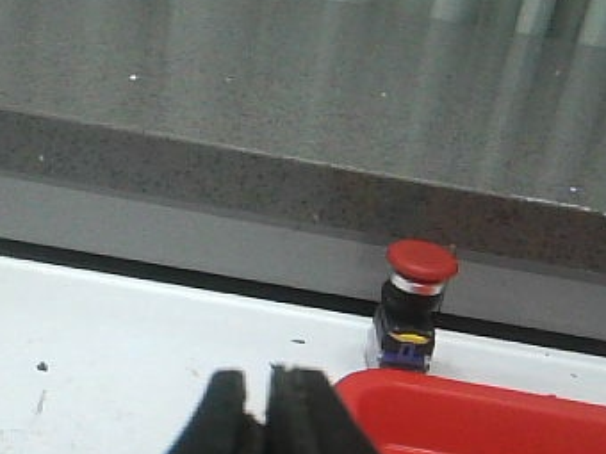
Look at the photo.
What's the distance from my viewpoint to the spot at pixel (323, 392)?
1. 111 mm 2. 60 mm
1

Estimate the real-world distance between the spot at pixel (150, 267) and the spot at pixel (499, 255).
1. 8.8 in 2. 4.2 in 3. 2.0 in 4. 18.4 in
1

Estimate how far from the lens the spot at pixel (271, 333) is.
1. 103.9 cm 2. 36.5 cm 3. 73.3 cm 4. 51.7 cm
4

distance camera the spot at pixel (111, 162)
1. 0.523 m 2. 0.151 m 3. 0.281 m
1

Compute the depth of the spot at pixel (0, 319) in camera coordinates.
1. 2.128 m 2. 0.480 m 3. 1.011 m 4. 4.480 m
2

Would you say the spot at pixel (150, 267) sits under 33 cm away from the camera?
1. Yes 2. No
2

